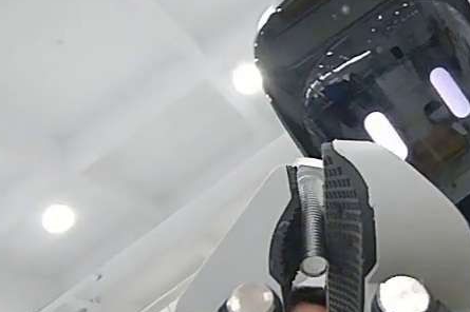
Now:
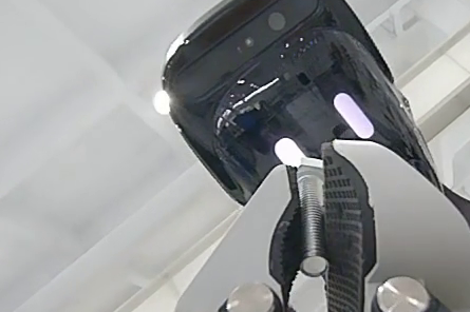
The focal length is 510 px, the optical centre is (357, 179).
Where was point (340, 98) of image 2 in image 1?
[437, 73]
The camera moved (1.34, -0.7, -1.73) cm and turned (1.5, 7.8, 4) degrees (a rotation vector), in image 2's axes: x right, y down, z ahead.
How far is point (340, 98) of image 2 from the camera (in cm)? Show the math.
In image 1: (437, 73)
Lens distortion: small
Corrected for the turn = (437, 73) rotated by (-1.5, -7.8, -4) degrees = (360, 85)
Disparity in x = 360 − 340 = 20 px
Pixels from centre = 360 − 357 = 3 px
Depth = (focal length × move right − pixels from centre × move ahead) / disparity = (510 × 1.34 − 3 × (-1.73)) / 20 = (683.4 − (-5.19)) / 20 = 688.59 / 20 = 34.4 cm
